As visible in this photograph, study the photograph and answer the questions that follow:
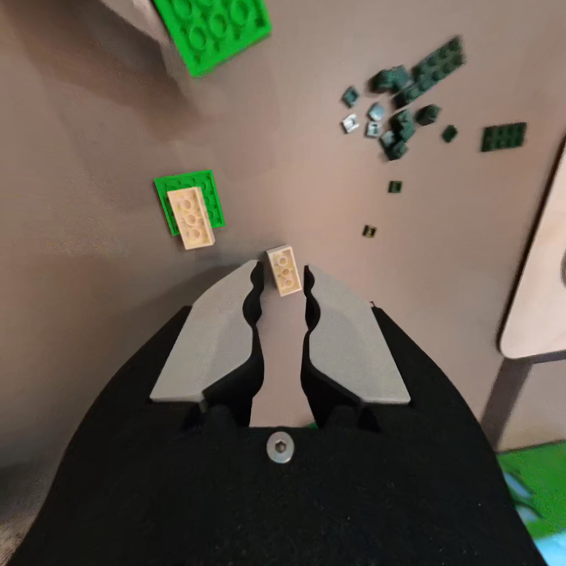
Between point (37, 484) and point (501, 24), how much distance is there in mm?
457

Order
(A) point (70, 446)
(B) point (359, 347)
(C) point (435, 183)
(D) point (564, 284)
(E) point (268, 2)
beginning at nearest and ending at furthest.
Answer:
1. (A) point (70, 446)
2. (B) point (359, 347)
3. (E) point (268, 2)
4. (C) point (435, 183)
5. (D) point (564, 284)

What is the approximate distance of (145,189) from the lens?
5.45 inches

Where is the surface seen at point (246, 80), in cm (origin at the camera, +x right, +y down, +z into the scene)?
(-2.0, -11.1, 13.1)

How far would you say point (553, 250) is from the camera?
213 mm

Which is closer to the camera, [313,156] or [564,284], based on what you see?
[313,156]

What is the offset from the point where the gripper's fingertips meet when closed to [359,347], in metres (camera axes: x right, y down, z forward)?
(0.025, 0.030, -0.067)

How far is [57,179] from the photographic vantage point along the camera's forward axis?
12.8cm

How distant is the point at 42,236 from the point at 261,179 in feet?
0.429

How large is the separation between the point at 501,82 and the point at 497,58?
1.5cm

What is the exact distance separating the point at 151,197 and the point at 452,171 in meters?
0.206

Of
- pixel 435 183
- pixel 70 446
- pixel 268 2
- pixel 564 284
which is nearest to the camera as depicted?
pixel 70 446

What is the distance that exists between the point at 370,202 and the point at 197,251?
125mm

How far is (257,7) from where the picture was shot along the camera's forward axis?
8.0 centimetres

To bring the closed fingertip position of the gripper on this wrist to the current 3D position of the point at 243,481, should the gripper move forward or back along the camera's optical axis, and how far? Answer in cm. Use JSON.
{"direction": "back", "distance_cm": 9.9}

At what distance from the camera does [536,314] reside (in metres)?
0.237

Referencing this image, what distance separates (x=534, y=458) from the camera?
306mm

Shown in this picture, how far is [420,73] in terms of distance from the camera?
0.144m

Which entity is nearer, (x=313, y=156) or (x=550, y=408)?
(x=313, y=156)

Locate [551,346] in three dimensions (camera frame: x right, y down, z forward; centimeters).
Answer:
(29.1, 6.9, 25.7)

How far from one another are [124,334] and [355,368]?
16.1 cm

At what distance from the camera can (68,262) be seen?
14.3 centimetres

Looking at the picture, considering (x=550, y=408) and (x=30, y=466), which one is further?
(x=550, y=408)

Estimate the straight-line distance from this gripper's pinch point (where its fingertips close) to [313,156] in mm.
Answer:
74

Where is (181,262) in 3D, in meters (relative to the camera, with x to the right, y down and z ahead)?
(-0.067, -0.013, 0.156)

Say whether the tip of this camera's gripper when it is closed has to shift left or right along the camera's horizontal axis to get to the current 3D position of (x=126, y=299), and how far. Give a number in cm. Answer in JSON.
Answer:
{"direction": "left", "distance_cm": 10.3}

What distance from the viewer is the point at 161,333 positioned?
0.081m
